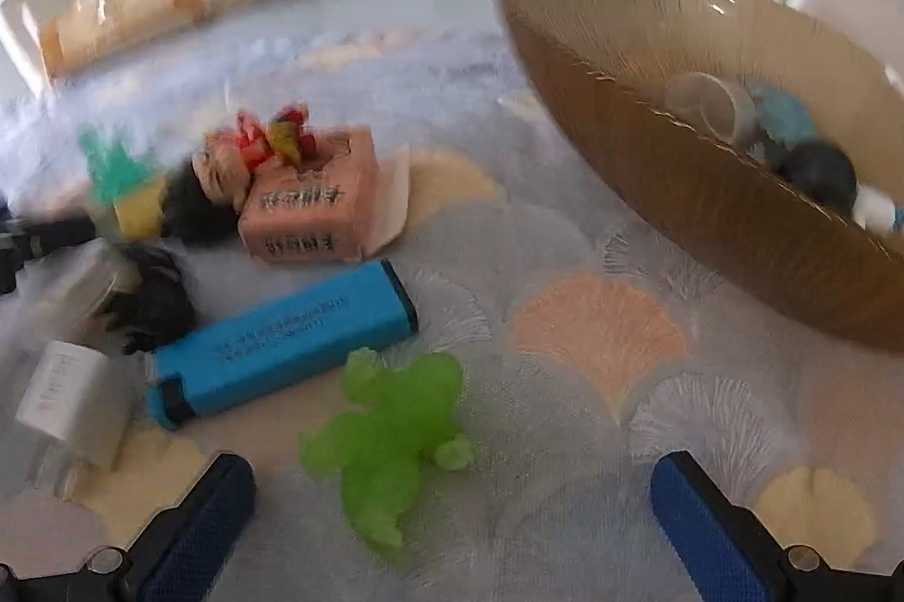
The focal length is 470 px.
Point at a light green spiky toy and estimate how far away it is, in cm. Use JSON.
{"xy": [378, 448], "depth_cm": 10.8}
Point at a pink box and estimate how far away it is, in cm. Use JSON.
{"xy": [310, 213], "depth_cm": 14.4}
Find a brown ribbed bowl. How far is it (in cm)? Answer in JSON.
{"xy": [604, 33], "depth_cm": 20.9}
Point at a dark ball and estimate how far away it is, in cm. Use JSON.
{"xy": [817, 168], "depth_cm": 15.4}
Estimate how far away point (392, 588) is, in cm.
9.7
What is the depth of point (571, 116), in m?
0.115
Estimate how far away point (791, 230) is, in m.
0.073
